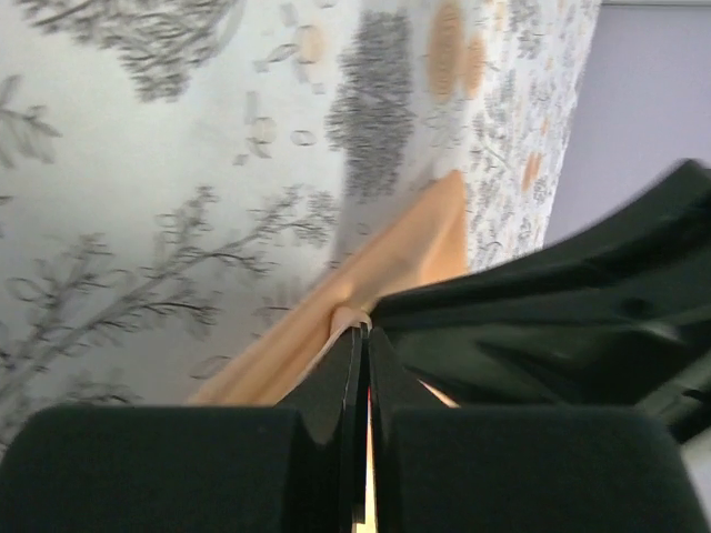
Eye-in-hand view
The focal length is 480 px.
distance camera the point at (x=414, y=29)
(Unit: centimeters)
16.8 centimeters
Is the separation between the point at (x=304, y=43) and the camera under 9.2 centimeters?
no
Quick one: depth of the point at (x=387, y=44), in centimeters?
15.3 centimeters
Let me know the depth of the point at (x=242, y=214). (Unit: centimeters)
11.5 centimeters
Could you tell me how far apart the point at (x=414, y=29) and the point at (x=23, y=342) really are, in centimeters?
15.1 centimeters
